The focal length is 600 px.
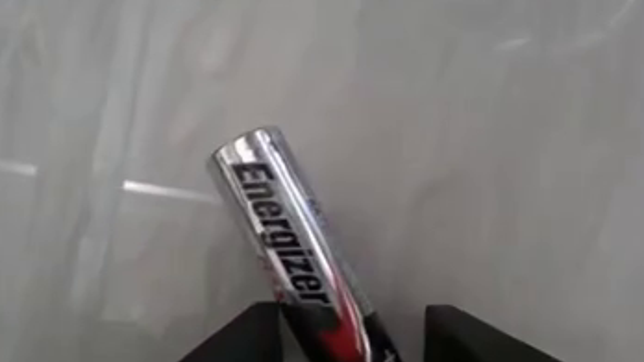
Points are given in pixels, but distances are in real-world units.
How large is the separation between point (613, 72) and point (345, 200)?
0.050 metres

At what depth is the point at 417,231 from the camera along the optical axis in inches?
3.92

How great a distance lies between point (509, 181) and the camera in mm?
101

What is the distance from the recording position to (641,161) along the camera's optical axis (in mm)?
102

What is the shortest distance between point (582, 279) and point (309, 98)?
0.054 metres

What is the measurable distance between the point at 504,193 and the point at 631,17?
0.122 feet

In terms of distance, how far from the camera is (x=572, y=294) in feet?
0.324

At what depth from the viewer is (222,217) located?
99mm

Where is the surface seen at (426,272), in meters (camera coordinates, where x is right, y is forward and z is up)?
(0.017, 0.099, -0.015)

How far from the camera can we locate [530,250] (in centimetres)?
10.0

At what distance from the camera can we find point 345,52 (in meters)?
0.104

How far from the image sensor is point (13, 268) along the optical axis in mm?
97

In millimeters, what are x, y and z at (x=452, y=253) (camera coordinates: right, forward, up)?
(21, 99, -12)

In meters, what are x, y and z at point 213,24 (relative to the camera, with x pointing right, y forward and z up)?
(-0.019, 0.104, 0.027)

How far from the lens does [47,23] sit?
103 mm
